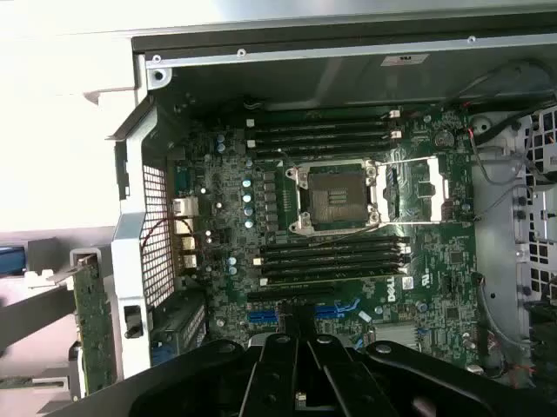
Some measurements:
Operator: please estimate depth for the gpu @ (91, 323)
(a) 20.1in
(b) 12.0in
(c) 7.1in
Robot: (b)
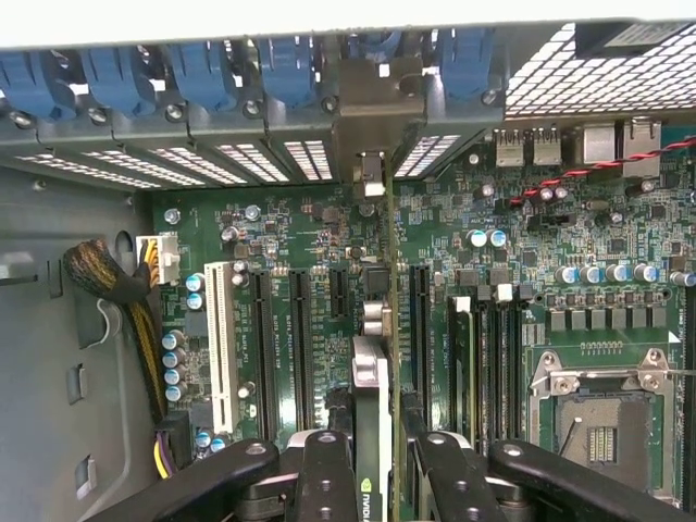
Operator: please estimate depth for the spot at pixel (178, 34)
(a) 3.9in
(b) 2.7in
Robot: (b)
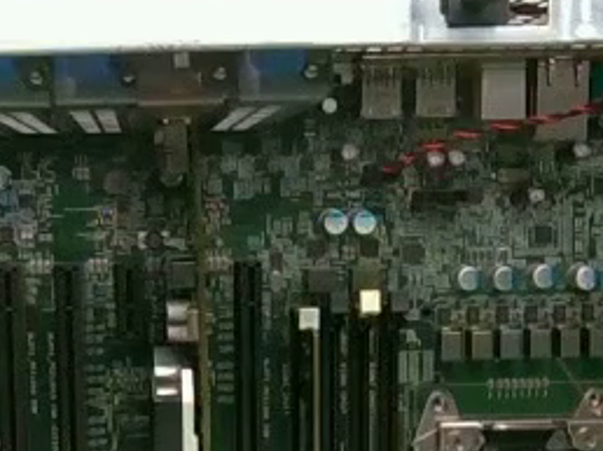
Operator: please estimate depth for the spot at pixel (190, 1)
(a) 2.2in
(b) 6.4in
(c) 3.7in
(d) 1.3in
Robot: (b)
